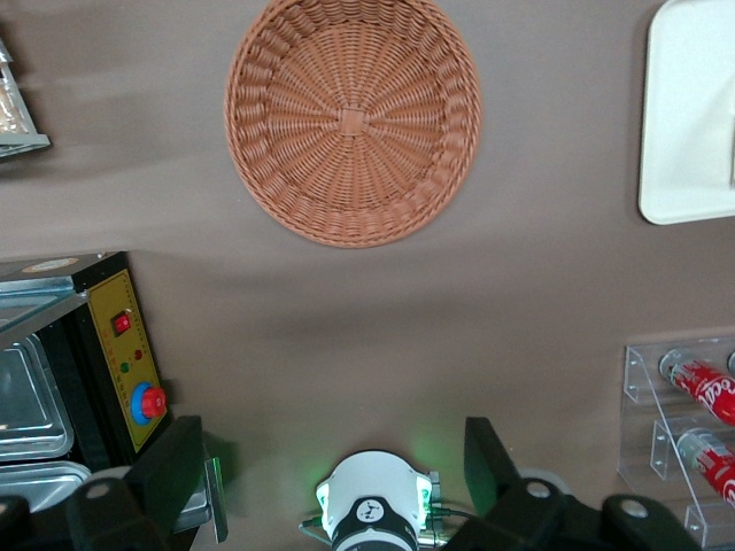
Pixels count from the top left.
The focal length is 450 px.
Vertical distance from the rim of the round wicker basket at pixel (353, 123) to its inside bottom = 0.04 m
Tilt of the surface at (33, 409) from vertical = 86 deg
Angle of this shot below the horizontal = 73 deg
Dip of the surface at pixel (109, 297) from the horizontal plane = 89 deg
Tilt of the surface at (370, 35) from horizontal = 2 deg
